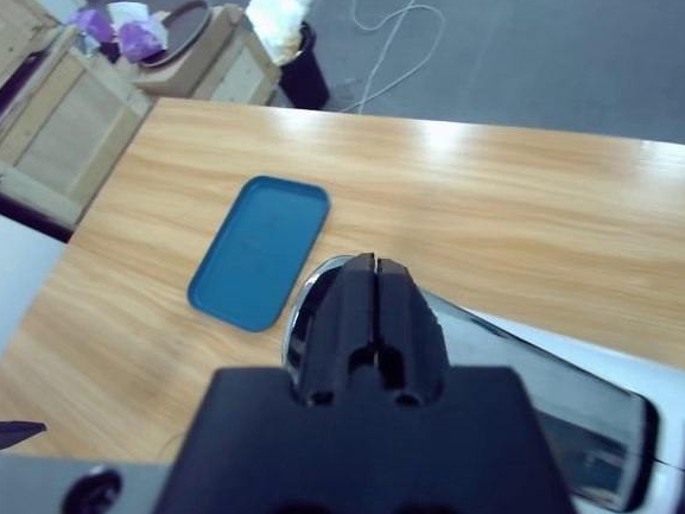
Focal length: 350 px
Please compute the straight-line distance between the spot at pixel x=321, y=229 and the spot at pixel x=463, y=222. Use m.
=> Around 0.200 m.
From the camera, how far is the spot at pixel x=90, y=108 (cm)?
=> Looks like 86.0 cm.
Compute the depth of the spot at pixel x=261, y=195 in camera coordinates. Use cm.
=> About 59.5 cm.
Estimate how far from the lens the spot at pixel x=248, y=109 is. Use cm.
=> The camera is 70.2 cm from the spot at pixel x=248, y=109.
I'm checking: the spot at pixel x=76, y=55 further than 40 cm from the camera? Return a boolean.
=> True
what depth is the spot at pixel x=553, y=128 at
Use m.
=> I'd say 1.295 m.
